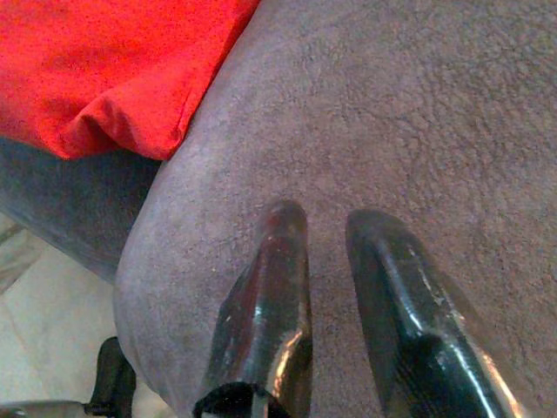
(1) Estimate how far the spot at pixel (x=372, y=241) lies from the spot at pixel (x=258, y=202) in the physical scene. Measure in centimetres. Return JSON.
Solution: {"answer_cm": 7.6}
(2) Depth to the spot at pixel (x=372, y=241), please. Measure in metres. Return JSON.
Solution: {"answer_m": 0.076}
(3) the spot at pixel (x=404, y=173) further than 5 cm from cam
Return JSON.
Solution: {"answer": true}
